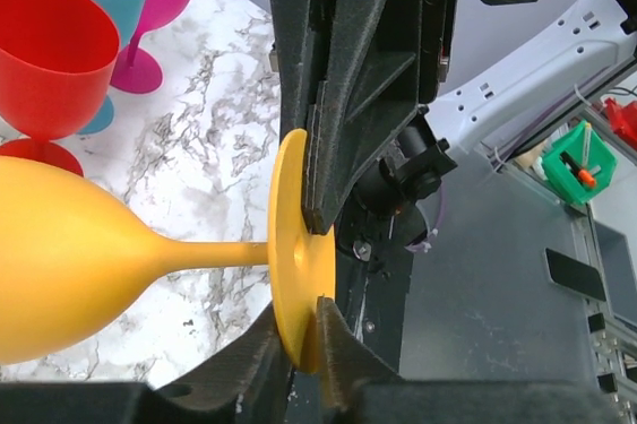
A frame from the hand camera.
how far the red cup located at [44, 42] from gripper fingers
Answer: 308mm.
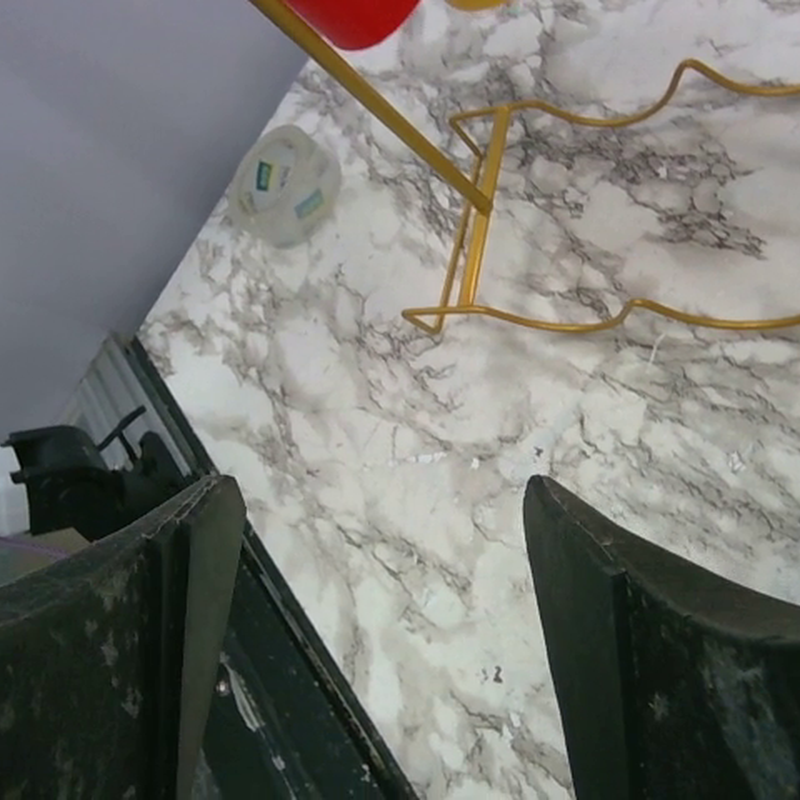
how far the red cup located at [360, 32] from gripper fingers
Answer: 283mm.
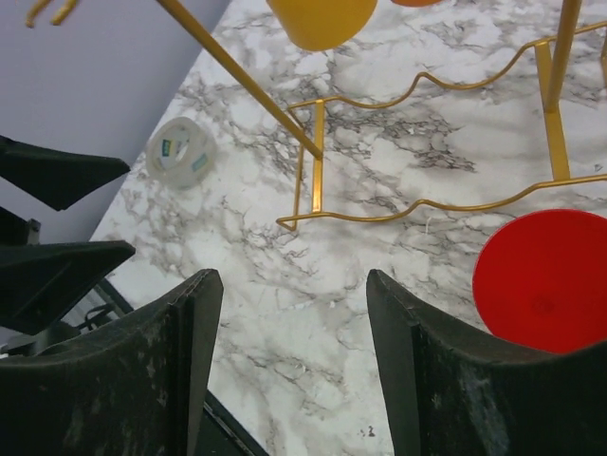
how far the red cup located at [519, 261] from gripper fingers
Answer: 166mm.
